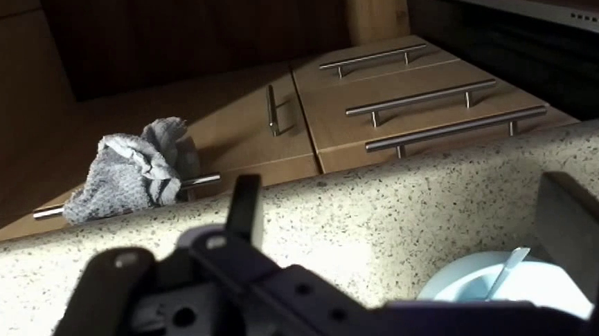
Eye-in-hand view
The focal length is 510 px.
Where along the depth axis is the spot at pixel x=88, y=198, counting from the camera? A rough figure will do. Answer: 21in
The spot at pixel x=320, y=32 farther than the spot at pixel x=577, y=99 by? A rough figure will do. Answer: 24in
What distance separates the spot at pixel x=415, y=122 from the camera? A rough figure will do. Answer: 25in
distance from the spot at pixel x=577, y=99 to the spot at pixel x=504, y=327? A rough figure will do. Answer: 23in
The spot at pixel x=504, y=327 is how far from the camera? A rough figure will do. Answer: 4in
The spot at pixel x=12, y=110 further away than the spot at pixel x=284, y=296? Write 1 for yes and 0 for no. Answer: 1
What distance separates the spot at pixel x=284, y=296 from the spot at pixel x=320, y=32? A rough figure will do. Answer: 45in
